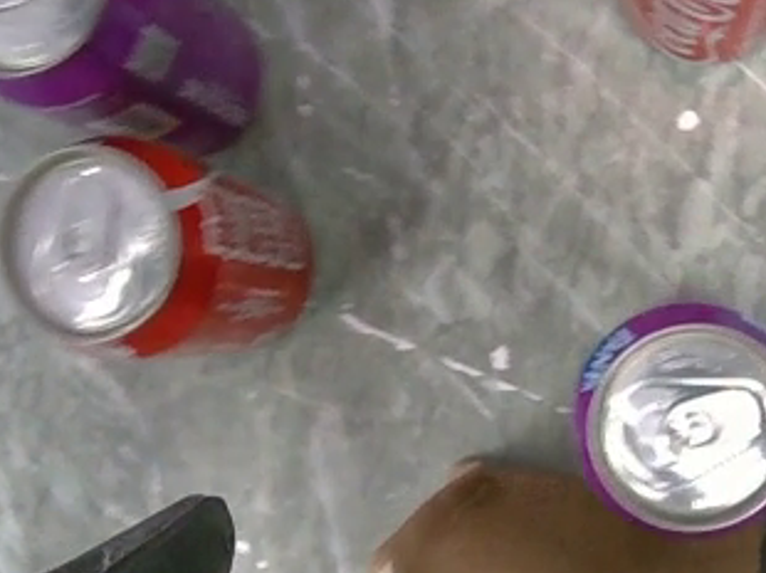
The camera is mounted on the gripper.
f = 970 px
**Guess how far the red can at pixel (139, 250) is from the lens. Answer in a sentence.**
Measured from the camera, the red can at pixel (139, 250) is 0.264 meters away.

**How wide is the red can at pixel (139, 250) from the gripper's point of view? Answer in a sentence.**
The span of the red can at pixel (139, 250) from edge to edge is 0.060 meters.

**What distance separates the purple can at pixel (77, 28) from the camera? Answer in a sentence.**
In camera coordinates, the purple can at pixel (77, 28) has a depth of 0.264 meters.

